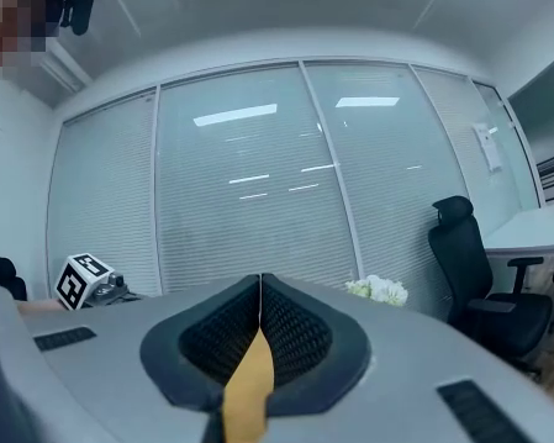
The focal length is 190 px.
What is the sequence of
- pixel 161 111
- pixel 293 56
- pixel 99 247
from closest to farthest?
pixel 99 247 < pixel 161 111 < pixel 293 56

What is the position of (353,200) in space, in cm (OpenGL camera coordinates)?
(44.3, 11.1, -104.4)

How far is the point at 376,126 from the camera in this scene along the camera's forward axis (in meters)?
1.092

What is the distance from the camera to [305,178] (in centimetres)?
103.4

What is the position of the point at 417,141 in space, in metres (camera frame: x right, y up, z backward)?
(1.039, 0.532, -1.109)

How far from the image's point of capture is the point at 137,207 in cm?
95.4

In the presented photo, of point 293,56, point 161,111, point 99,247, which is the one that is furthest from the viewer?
point 293,56

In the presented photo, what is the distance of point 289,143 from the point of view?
1.040 m

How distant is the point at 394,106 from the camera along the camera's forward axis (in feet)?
3.666

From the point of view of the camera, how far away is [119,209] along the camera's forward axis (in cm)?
94.2

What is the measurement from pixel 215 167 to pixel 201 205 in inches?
9.29

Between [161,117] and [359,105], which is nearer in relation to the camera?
[161,117]

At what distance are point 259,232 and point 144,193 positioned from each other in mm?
737

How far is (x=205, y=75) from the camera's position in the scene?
1.026 meters

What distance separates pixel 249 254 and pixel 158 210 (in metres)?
0.591

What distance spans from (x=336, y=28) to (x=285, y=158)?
4.887 ft

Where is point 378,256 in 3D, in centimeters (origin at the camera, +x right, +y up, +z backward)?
(58.3, -21.3, -103.7)

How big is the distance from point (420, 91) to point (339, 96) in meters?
0.836

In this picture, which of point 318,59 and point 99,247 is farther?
point 318,59

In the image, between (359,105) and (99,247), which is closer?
(99,247)

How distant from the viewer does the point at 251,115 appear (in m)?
1.037

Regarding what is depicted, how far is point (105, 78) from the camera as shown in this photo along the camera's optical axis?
95.5cm

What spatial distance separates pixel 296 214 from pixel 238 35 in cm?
156.4
